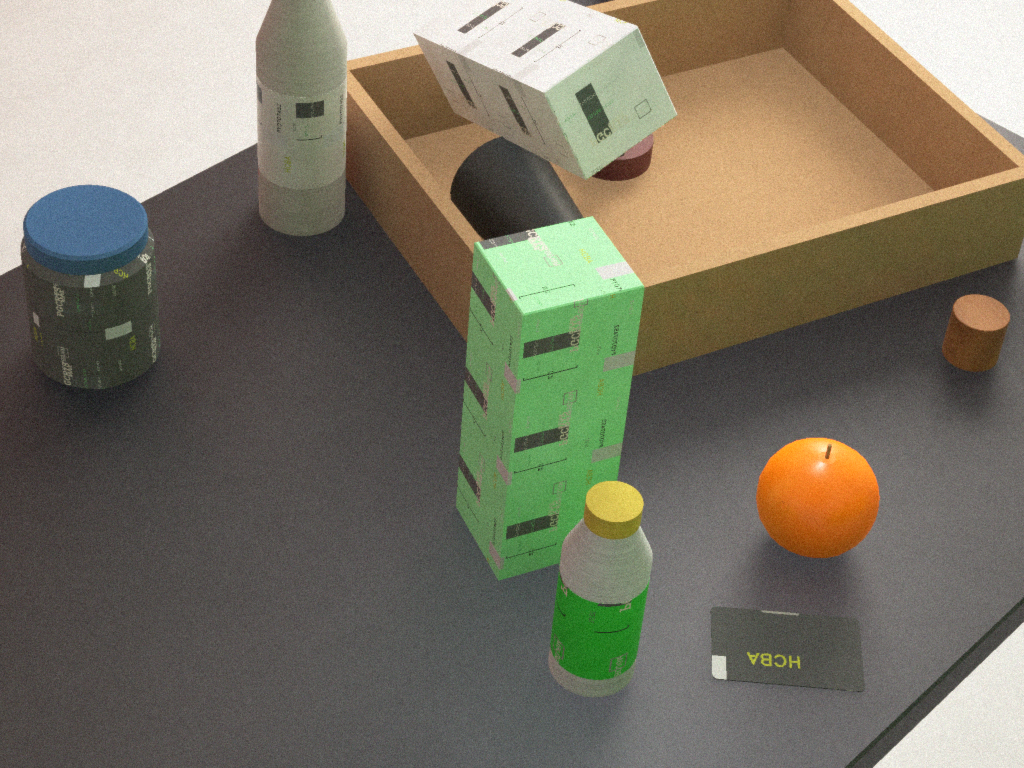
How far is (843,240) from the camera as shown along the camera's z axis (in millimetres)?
1345

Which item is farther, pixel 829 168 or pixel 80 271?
pixel 829 168

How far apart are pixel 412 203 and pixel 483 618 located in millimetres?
324

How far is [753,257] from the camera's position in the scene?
1312mm

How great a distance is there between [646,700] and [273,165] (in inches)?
18.50

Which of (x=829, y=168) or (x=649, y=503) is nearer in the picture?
(x=649, y=503)

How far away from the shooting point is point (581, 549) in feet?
3.517

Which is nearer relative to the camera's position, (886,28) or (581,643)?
(581,643)

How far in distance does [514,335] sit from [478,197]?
0.317m

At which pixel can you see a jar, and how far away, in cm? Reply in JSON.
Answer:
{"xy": [90, 286], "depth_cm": 122.5}

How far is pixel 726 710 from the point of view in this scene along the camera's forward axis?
1131 mm

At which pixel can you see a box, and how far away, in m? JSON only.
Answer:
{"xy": [548, 78], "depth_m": 1.268}

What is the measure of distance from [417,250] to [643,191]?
0.191m

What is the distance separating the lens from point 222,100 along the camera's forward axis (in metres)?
2.669

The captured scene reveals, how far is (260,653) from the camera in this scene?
3.738ft

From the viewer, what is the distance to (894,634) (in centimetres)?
118.1

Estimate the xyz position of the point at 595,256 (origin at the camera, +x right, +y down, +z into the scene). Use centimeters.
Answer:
(4.5, -6.8, 109.4)

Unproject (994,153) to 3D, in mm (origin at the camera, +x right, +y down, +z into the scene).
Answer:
(335, -160, 1424)

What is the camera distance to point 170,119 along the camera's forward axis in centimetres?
263.0
